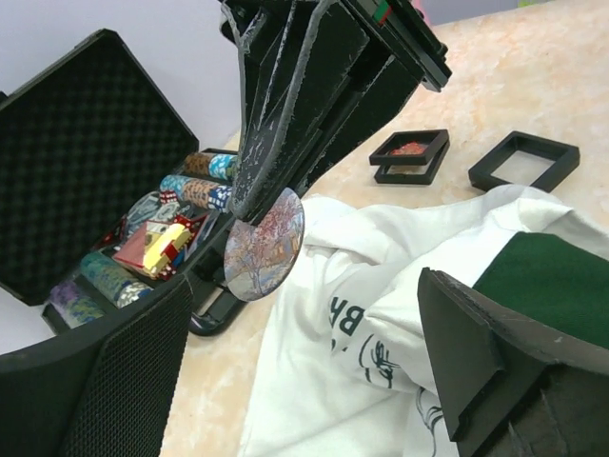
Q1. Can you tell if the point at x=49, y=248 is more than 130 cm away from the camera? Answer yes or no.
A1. No

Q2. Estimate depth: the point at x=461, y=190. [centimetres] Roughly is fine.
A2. The camera is 42 cm from the point at x=461, y=190.

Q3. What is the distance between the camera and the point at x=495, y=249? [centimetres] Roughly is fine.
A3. 21 cm, roughly.

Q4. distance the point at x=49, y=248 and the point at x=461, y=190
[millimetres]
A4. I'd say 520 mm.

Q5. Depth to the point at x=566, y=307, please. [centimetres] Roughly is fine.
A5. Estimated at 18 cm.

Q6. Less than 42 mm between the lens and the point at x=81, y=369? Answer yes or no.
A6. No

